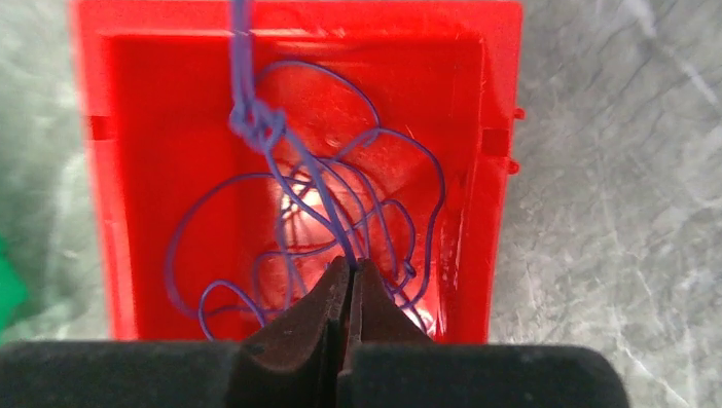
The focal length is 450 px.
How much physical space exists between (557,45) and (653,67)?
0.039 metres

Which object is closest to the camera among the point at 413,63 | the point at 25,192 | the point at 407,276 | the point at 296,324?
the point at 296,324

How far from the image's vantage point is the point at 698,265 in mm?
191

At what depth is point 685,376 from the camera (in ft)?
0.665

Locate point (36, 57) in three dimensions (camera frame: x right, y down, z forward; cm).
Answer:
(-15.1, -6.8, 21.0)

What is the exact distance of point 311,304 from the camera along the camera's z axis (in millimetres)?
100

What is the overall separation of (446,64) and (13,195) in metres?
0.223

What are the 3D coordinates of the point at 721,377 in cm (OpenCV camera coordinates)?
(16.8, 8.1, 20.1)

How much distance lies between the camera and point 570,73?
18.0 centimetres

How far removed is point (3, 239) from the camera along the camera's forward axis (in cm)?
23.3

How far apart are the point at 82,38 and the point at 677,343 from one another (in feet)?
0.850

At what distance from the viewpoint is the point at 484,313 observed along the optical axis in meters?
0.131

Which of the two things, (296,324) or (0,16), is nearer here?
(296,324)

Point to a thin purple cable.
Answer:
(256, 120)

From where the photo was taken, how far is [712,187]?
183mm

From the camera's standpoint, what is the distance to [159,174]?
148 millimetres

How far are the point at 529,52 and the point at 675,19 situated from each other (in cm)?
5.6

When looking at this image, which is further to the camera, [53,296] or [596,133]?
[53,296]
